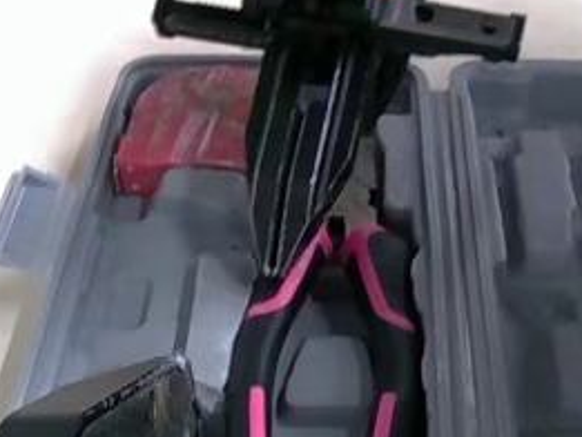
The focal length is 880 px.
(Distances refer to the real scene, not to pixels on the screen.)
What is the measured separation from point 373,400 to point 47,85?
209 mm

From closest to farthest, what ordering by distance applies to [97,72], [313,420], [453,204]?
[313,420] < [453,204] < [97,72]

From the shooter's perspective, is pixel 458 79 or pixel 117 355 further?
pixel 458 79

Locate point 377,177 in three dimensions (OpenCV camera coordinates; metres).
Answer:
(0.030, -0.014, 0.302)

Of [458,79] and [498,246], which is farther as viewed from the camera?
[458,79]

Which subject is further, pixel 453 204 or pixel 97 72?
pixel 97 72

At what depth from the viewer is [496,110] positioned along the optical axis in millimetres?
334

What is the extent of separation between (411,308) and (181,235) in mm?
82

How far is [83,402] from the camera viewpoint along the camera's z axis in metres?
0.081

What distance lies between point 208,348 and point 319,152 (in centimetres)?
6.7

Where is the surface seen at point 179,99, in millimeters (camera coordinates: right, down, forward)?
(-39, -43, 333)

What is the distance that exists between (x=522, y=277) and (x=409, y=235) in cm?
3.9

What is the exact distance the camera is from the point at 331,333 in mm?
261

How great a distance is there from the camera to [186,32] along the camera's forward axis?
0.973 ft

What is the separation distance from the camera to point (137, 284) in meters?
0.281

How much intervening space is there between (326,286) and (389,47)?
74 mm

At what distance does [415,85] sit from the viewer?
0.335m

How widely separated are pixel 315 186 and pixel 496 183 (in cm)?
7.1

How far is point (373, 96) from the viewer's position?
0.281 meters

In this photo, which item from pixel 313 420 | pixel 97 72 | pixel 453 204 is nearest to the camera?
pixel 313 420

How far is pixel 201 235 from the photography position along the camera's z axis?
29.4cm

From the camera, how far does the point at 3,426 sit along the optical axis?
0.256ft

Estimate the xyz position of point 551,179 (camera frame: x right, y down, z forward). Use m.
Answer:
(0.090, -0.014, 0.298)
